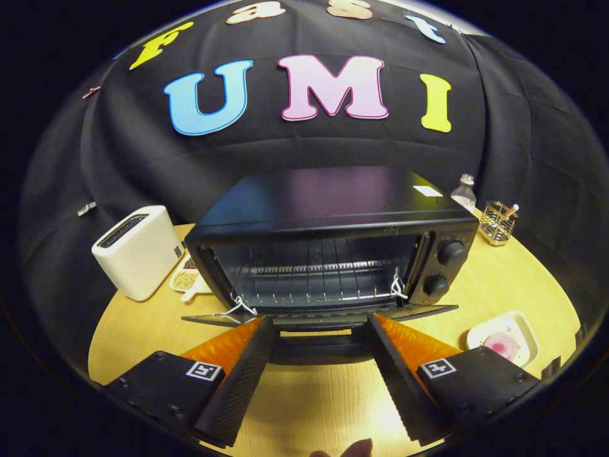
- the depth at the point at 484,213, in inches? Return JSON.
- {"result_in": 16.8}
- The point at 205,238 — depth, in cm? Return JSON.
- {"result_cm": 19.6}
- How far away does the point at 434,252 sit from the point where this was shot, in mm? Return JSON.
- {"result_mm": 209}
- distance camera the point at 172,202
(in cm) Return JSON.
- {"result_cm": 69.5}
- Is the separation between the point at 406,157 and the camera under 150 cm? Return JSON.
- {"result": true}
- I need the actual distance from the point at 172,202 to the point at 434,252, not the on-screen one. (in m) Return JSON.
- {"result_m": 0.846}
